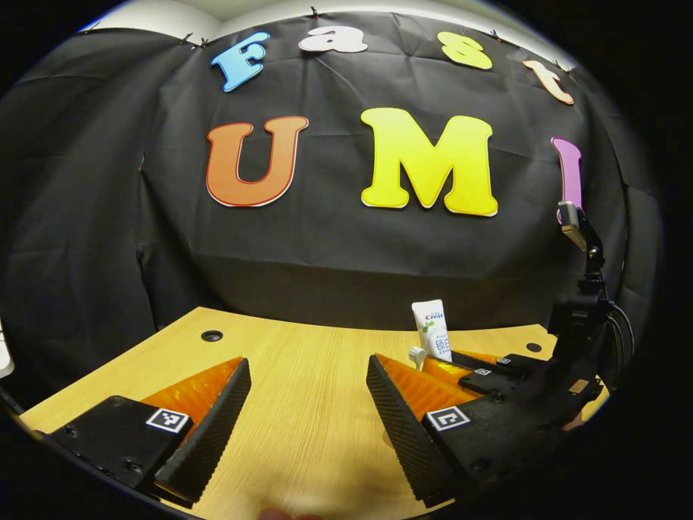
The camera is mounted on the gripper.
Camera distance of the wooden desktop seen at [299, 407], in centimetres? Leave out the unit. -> 29.2
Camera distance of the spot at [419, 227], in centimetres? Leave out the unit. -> 53.4
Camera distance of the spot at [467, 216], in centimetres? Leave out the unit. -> 52.3
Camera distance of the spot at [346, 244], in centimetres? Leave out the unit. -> 54.3
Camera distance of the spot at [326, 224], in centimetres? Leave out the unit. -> 53.7
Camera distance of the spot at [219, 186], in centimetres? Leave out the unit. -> 52.4
